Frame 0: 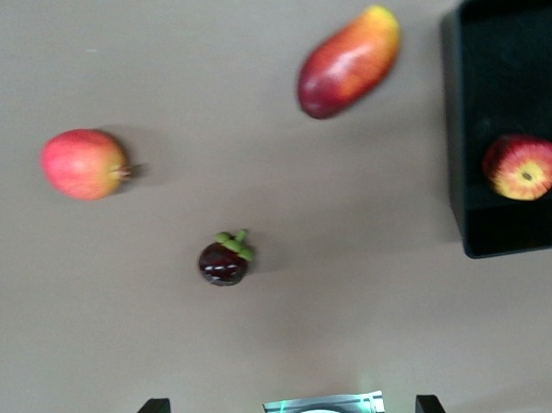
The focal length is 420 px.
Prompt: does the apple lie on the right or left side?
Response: right

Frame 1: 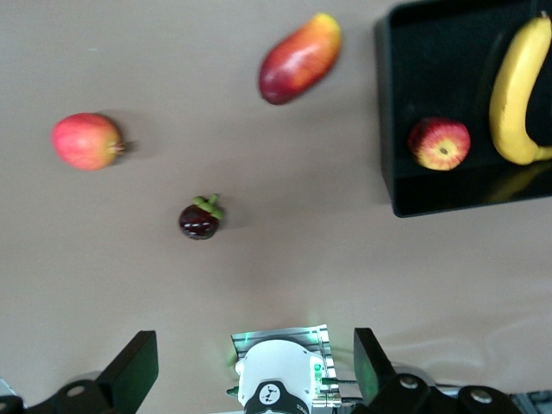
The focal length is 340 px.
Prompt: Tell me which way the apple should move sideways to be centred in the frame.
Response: left

